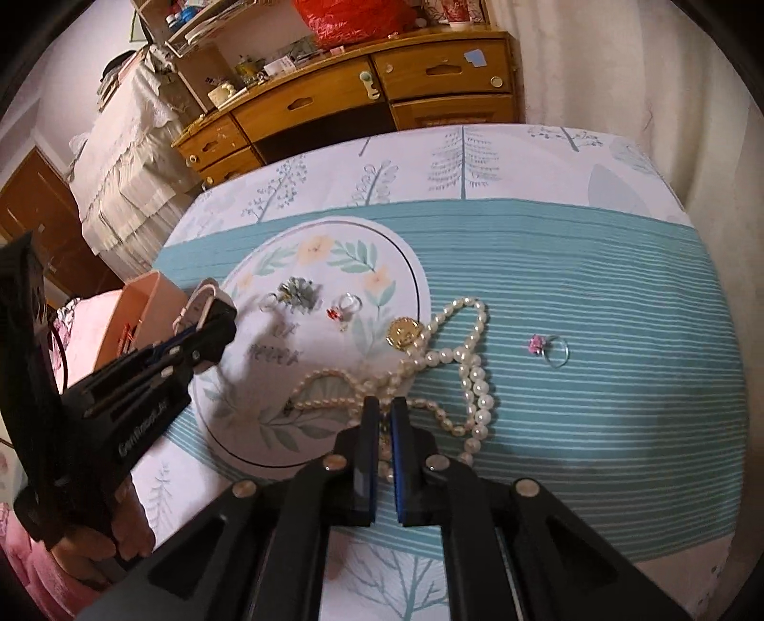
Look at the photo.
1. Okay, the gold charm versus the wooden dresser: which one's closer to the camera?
gold charm
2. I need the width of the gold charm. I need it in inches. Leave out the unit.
0.7
